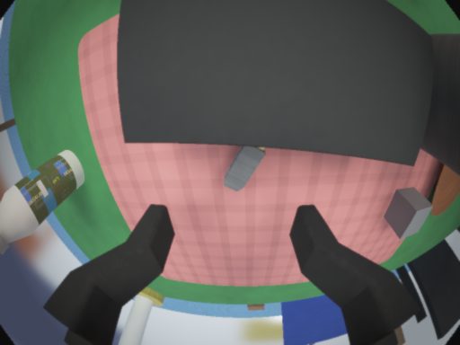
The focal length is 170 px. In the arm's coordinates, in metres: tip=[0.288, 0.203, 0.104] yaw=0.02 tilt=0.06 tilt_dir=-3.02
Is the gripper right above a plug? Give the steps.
Plug: pixel (243, 167)
Going straight down, the gripper lands at: (236, 175)
Offset right in the picture ≈ 0.004 m
Offset up in the picture ≈ 0.007 m
Picture right, in the arm's axes = (cos(yaw), sin(yaw)) = (cos(0.02), sin(0.02)) = (1.000, 0.020)
Picture up, in the arm's axes = (-sin(yaw), cos(yaw)) = (-0.020, 1.000)
Move = offset right · picture right + offset up · picture up = 0.004 · (1.000, 0.020) + 0.007 · (-0.020, 1.000) = (0.004, 0.007) m
Target = tip + move = (0.288, 0.203) + (0.004, 0.007) = (0.292, 0.210) m
Length of the move = √(0.004² + 0.007²) = 0.008 m
Lined up (within 0.02 m)? 0.008 < 0.02, so yes
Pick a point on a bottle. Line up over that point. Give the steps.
Bottle: pixel (48, 196)
Going straight down, the gripper lands at: (236, 175)
Offset right in the picture ≈ -0.178 m
Offset up in the picture ≈ -0.005 m
Picture right, in the arm's axes = (cos(yaw), sin(yaw)) = (cos(0.02), sin(0.02)) = (1.000, 0.020)
Picture up, in the arm's axes = (-sin(yaw), cos(yaw)) = (-0.020, 1.000)
Move = offset right · picture right + offset up · picture up = -0.178 · (1.000, 0.020) + (-0.005) · (-0.020, 1.000) = (-0.178, -0.009) m
Target = tip + move = (0.288, 0.203) + (-0.178, -0.009) = (0.110, 0.194) m
Length of the move = √((-0.178)² + (-0.009)²) = 0.178 m
Lined up already (within 0.02 m)? 0.178 ≥ 0.02, so no
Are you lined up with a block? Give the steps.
Block: pixel (407, 211)
Going straight down, the gripper lands at: (236, 175)
Offset right in the picture ≈ 0.184 m
Offset up in the picture ≈ -0.027 m
Picture right, in the arm's axes = (cos(yaw), sin(yaw)) = (cos(0.02), sin(0.02)) = (1.000, 0.020)
Picture up, in the arm's axes = (-sin(yaw), cos(yaw)) = (-0.020, 1.000)
Move = offset right · picture right + offset up · picture up = 0.184 · (1.000, 0.020) + (-0.027) · (-0.020, 1.000) = (0.185, -0.023) m
Target = tip + move = (0.288, 0.203) + (0.185, -0.023) = (0.473, 0.180) m
Length of the move = √(0.185² + (-0.023)²) = 0.186 m
Lined up (within 0.02 m)? 0.186 ≥ 0.02, so no
